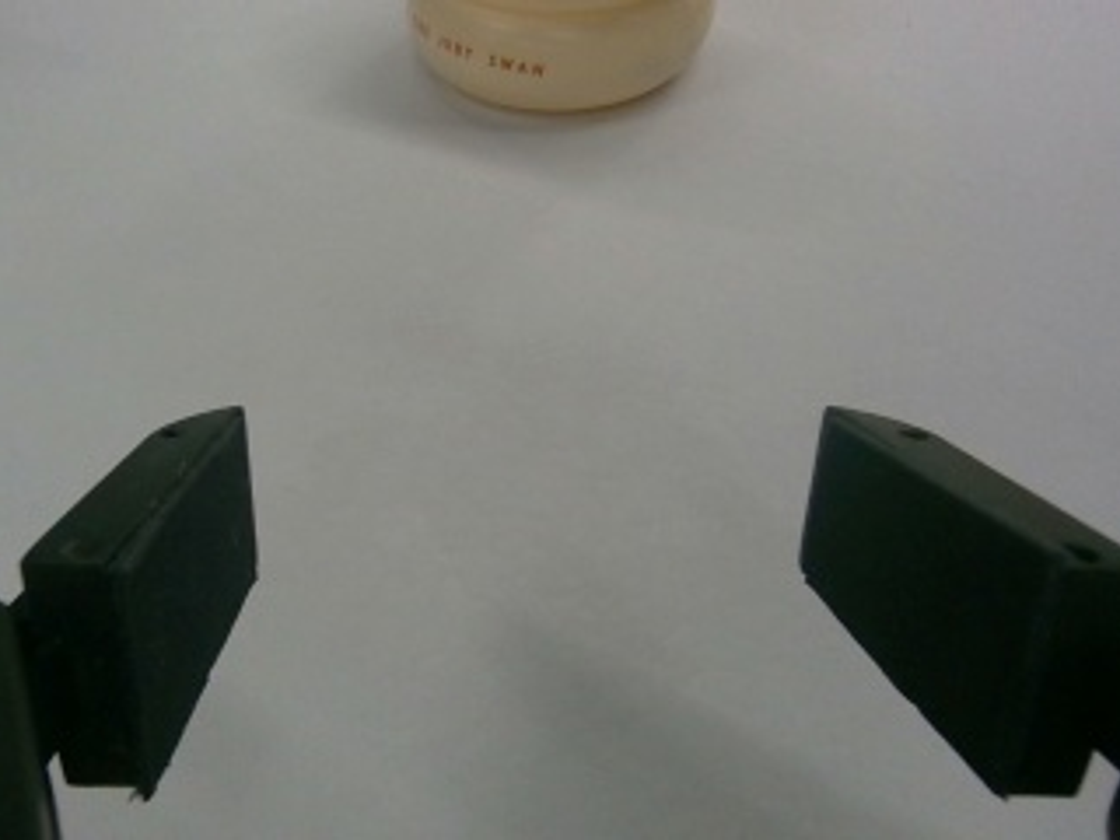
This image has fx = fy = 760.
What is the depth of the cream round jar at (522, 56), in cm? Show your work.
Physical size ≈ 8.3 cm
Edge pixels: (425, 56), (687, 56)
Apparent size = 687 - 425 = 262 px
Depth = focal length * physical size / apparent size = 760 * 8.3 / 262 = 24.1 cm
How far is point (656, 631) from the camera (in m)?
0.148
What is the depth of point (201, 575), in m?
0.082
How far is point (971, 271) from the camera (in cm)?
19.9
